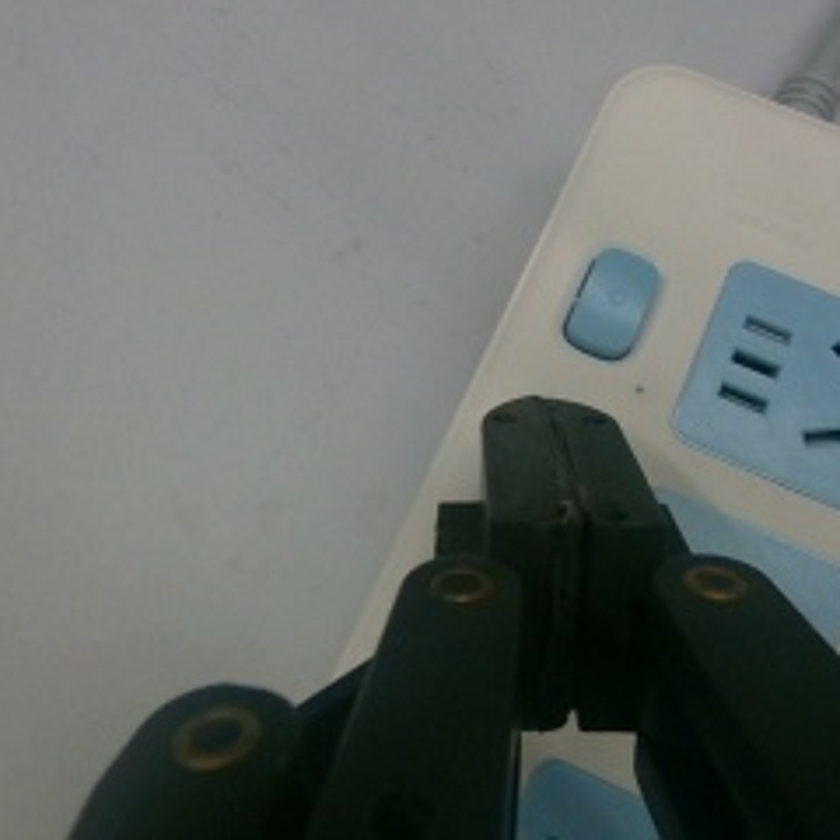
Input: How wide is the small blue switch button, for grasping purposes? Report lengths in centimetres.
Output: 1
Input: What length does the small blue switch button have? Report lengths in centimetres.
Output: 2
